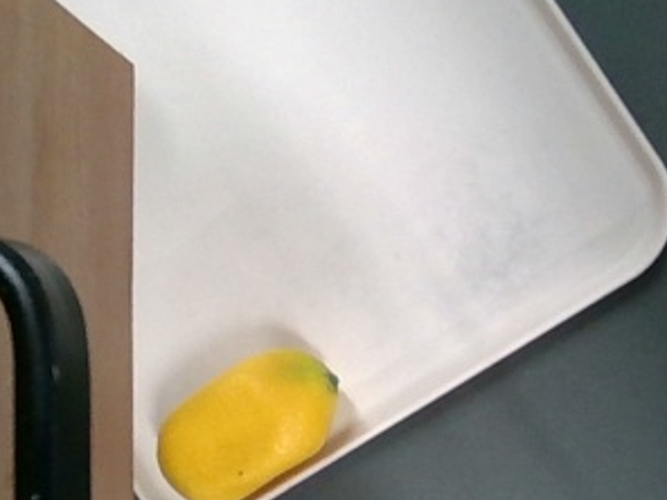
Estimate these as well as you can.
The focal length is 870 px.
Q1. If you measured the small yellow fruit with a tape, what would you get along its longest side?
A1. 8.0 centimetres

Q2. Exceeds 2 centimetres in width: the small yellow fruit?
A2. Yes

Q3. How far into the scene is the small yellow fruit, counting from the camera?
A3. 34.9 centimetres

